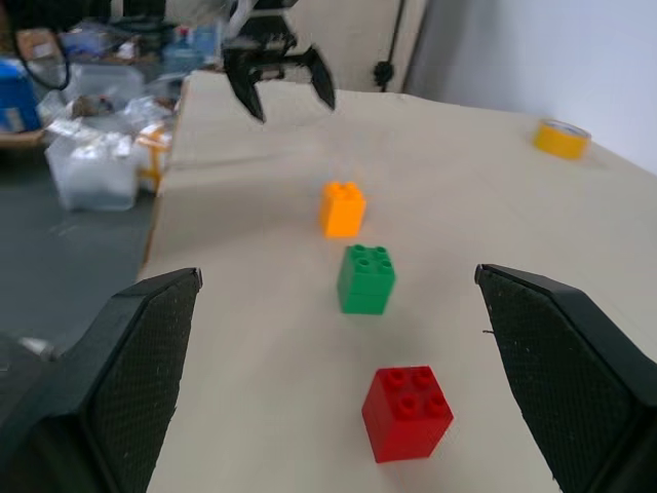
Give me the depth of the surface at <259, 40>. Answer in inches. 14.1
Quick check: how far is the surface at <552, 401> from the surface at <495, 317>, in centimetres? 2.7
